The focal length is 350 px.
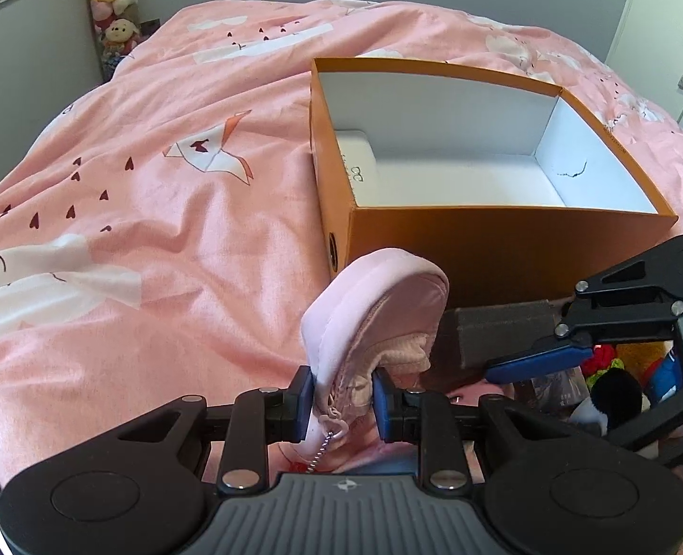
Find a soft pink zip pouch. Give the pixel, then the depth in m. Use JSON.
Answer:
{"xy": [383, 316], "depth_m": 0.137}

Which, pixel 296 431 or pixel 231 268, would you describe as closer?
pixel 296 431

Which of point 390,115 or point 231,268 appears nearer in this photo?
point 231,268

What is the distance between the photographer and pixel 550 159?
0.364 metres

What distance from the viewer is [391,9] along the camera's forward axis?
1.547 feet

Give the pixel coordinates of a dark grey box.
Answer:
[500, 331]

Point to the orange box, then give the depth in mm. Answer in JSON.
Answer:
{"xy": [500, 239], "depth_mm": 190}

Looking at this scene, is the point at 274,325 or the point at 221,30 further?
the point at 221,30

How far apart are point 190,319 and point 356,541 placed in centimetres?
20.9

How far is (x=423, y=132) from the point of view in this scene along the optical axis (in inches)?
14.15

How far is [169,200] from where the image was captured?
274 mm

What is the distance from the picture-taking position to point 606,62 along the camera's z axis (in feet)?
5.464

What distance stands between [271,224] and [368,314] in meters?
0.174

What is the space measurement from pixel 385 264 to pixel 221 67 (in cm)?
39.7

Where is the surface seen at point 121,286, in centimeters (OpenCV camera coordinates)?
(-15.4, 0.5, 21.3)

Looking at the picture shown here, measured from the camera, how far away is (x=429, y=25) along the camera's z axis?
0.474 metres

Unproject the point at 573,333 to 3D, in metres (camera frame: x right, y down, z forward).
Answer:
(0.113, 0.026, 0.144)

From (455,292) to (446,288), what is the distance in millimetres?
82

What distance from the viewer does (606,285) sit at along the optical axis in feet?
0.469

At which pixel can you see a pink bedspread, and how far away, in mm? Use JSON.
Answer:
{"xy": [155, 212], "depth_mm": 271}

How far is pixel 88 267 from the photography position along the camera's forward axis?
211 mm
